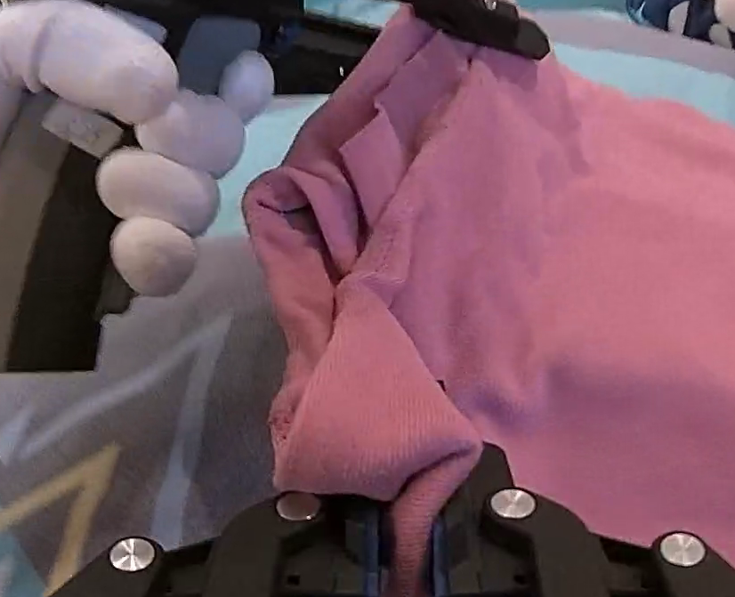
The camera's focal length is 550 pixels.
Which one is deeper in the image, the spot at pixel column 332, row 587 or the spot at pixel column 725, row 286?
The spot at pixel column 725, row 286 is farther.
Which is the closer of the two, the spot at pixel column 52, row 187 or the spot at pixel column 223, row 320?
the spot at pixel column 52, row 187
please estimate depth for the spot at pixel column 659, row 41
Close to 34.8 centimeters.
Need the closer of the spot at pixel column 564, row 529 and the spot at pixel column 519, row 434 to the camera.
The spot at pixel column 564, row 529, by the look of it.
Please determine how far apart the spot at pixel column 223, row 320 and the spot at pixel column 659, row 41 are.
About 37.7 centimeters apart.
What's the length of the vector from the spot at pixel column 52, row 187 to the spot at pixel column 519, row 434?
About 12.9 centimeters apart.
